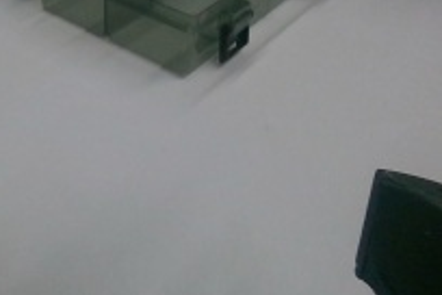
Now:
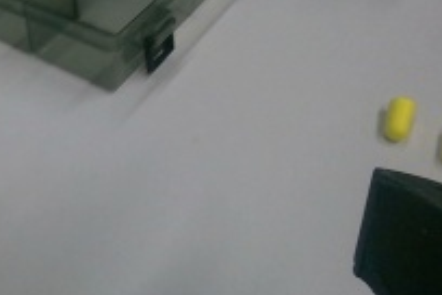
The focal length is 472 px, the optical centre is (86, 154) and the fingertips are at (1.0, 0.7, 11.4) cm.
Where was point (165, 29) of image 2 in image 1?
[243, 19]
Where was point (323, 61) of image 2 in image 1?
[401, 68]
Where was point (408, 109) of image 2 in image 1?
out of view
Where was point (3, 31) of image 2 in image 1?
[78, 15]
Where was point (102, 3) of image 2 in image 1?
out of view
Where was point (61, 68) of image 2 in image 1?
[133, 52]
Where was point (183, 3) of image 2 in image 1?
[260, 0]
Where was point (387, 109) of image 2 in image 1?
out of view
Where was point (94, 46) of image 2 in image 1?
[172, 26]
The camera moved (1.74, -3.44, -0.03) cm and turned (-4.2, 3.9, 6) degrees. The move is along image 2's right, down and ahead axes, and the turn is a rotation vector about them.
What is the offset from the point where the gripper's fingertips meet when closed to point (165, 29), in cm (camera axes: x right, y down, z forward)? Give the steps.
Same point in image 1: (243, 19)
Lens distortion: small
With the camera's turn undone = (243, 19) rotated by (4.2, -3.9, -6) degrees = (195, -31)
Parallax in y = -31 − 29 = -60 px
Pixels from centre = -31 − 154 = -185 px
Depth = (focal length × move down − pixels from centre × move ahead) ÷ parallax = (472 × (-3.44) − (-185) × (-0.03)) ÷ (-60) = (-1623.68 − 5.55) ÷ (-60) = -1629.23 ÷ (-60) = 27.2 cm
Right of the camera = (x − centre x) × depth ÷ focal length = (165 − 86) × 27.2 ÷ 472 = 4.6 cm
Down from the camera = (y − centre y) × depth ÷ focal length = (29 − 154) × 27.2 ÷ 472 = -7.2 cm
From the fingertips = (right, down, depth) − fingertips = (4.6, -7.2, 27.2) − (1.0, 0.7, 11.4) = (3.6, -7.9, 15.8) cm
Would the fingertips close on that exact spot? no
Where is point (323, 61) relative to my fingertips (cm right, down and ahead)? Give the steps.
Same point in image 1: (401, 68)
Lens distortion: small
With the camera's turn undone = (401, 68) rotated by (4.2, -3.9, -6) degrees = (350, 6)
Parallax in y = 6 − 61 = -55 px
Pixels from centre = 6 − 154 = -148 px
Depth = (focal length × move down − pixels from centre × move ahead) ÷ parallax = (472 × (-3.44) − (-148) × (-0.03)) ÷ (-55) = (-1623.68 − 4.44) ÷ (-55) = -1628.12 ÷ (-55) = 29.6 cm
Right of the camera = (x − centre x) × depth ÷ focal length = (323 − 86) × 29.6 ÷ 472 = 14.9 cm
Down from the camera = (y − centre y) × depth ÷ focal length = (61 − 154) × 29.6 ÷ 472 = -5.8 cm
From the fingertips = (right, down, depth) − fingertips = (14.9, -5.8, 29.6) − (1.0, 0.7, 11.4) = (13.9, -6.5, 18.2) cm
Would the fingertips close on that exact spot? no
